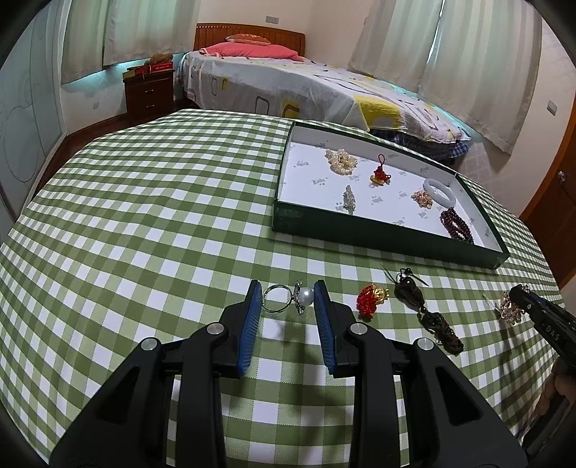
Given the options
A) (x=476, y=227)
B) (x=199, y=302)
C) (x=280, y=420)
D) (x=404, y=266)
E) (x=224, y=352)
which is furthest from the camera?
(x=476, y=227)

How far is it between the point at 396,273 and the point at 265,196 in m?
0.151

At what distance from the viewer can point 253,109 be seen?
0.788 m

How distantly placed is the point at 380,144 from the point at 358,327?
33.1 centimetres

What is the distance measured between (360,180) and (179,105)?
2.147 m

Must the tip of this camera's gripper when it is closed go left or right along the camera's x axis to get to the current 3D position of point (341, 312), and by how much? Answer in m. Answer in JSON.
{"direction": "right", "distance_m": 0.023}

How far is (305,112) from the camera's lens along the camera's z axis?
23.25 inches

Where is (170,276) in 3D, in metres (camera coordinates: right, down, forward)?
(-0.089, 0.033, 0.149)

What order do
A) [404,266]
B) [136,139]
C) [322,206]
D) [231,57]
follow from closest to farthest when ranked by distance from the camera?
[404,266] → [322,206] → [136,139] → [231,57]

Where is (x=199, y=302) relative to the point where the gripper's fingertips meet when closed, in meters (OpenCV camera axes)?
(-0.062, 0.014, 0.010)

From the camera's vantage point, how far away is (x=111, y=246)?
15.2cm

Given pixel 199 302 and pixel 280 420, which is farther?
pixel 199 302

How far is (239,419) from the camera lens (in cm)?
9.2

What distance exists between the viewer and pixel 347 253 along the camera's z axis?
0.194 meters

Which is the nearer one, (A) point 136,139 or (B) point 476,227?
(B) point 476,227

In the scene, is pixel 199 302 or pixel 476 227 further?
pixel 476 227

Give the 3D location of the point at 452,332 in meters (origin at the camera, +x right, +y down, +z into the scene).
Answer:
(0.142, 0.087, 0.138)

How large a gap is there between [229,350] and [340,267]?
13.3 centimetres

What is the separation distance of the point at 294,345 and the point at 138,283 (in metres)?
0.123

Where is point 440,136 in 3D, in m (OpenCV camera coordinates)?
(0.775, -0.488, 0.861)

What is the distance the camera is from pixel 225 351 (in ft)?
0.212

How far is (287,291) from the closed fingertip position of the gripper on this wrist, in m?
0.030

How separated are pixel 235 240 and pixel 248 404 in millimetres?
128

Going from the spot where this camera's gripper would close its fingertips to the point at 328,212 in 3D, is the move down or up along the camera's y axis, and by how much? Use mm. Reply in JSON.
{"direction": "up", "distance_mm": 50}

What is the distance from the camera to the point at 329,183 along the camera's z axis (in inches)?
10.43

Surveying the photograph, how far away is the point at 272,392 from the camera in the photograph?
10.8 cm

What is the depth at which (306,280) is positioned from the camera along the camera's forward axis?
16.8 centimetres
